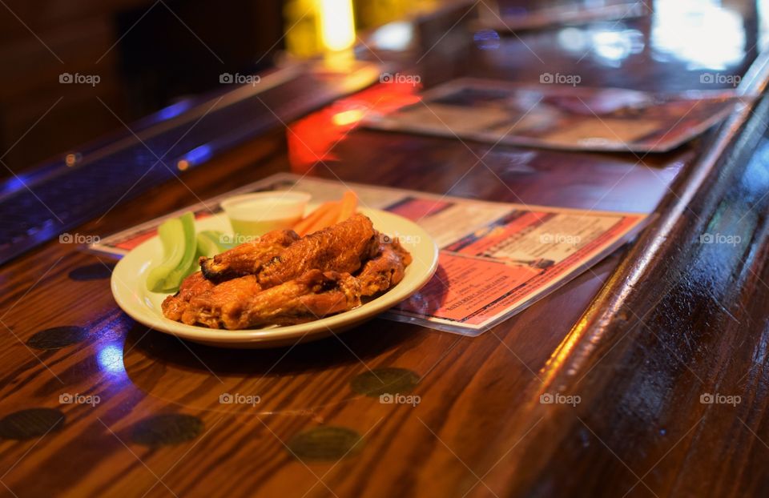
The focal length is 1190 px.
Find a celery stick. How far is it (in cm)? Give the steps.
Pixel: (169, 253)
Edges: (155, 291), (177, 218)
Size in the image = sqrt((177 - 155)**2 + (291 - 218)**2) = 76 px
Physical size ~ 5.3 cm
Depth = focal length * physical size / size in the image = 1190 * 5.3 / 76 = 83.0 cm
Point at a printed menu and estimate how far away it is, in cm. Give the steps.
Pixel: (466, 246)
Edges: (90, 246), (618, 246)
Size in the image = 618 - 90 = 528 px
Physical size ~ 39.2 cm
Depth = focal length * physical size / size in the image = 1190 * 39.2 / 528 = 88.3 cm
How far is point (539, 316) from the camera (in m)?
0.766
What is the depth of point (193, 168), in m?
1.107
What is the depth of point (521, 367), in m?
0.708
